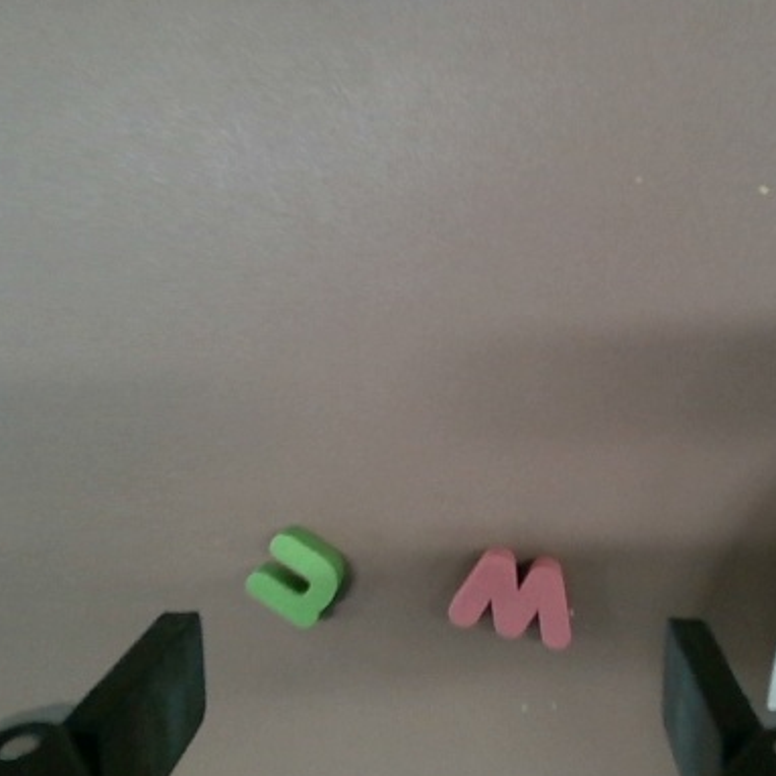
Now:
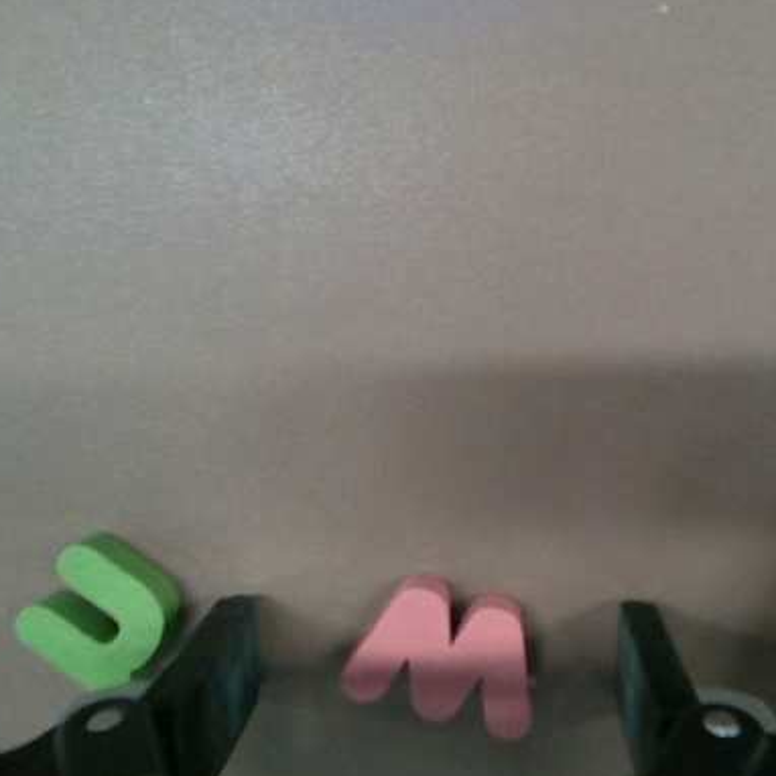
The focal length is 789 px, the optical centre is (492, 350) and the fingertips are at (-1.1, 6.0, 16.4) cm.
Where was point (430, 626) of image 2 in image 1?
[503, 579]
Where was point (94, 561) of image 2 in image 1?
[292, 544]
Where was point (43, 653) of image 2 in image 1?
[264, 602]
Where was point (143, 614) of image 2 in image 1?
[324, 576]
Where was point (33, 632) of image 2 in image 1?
[257, 589]
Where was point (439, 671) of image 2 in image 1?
[510, 607]
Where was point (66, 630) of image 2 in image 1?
[276, 587]
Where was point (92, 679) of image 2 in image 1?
[296, 618]
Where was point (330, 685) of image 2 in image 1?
[442, 613]
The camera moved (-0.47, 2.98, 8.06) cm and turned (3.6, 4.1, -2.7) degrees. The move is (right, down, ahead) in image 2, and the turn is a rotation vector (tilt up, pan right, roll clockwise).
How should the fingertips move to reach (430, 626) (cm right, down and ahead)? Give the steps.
In image 1: (503, 579)
Lens distortion: small
Corrected for the turn = (503, 579) rotated by (-3.6, -4.1, 2.7) degrees = (434, 633)
Shift in y = 633 - 626 = 7 px, too small to triangulate
Depth: about 14.6 cm
Right of the camera = (x - centre x) * depth / focal length = (430 - 492) * 14.6 / 789 = -1.1 cm
Down from the camera = (y - centre y) * depth / focal length = (626 - 350) * 14.6 / 789 = 5.1 cm
From the fingertips = (right, down, depth) - fingertips = (-1.1, 5.1, 14.6) - (-1.1, 6.0, 16.4) = (0.0, -0.9, -1.8) cm
Is that point where the fingertips would close? maybe
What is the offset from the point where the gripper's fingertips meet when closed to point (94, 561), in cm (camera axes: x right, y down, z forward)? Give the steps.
In image 1: (292, 544)
Lens distortion: small
Corrected for the turn = (292, 544) rotated by (-3.6, -4.1, 2.7) degrees = (216, 591)
Shift in x = 216 - 94 = 122 px
Pixels from centre = 216 - 492 = -276 px
Depth = (focal length * move right - pixels from centre * move ahead) / shift = (789 * (-0.47) - (-276) * 8.06) / 122 = (-370.83 - (-2224.56)) / 122 = 1853.73 / 122 = 15.2 cm
Right of the camera = (x - centre x) * depth / focal length = (94 - 492) * 15.2 / 789 = -7.7 cm
Down from the camera = (y - centre y) * depth / focal length = (561 - 350) * 15.2 / 789 = 4.1 cm
From the fingertips = (right, down, depth) - fingertips = (-7.7, 4.1, 15.2) - (-1.1, 6.0, 16.4) = (-6.6, -1.9, -1.2) cm
Is that point where the fingertips would close? no
